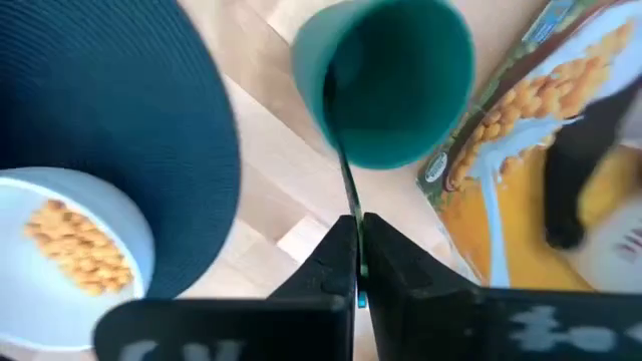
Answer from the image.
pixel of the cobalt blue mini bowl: cobalt blue mini bowl not found
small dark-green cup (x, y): (x=386, y=91)
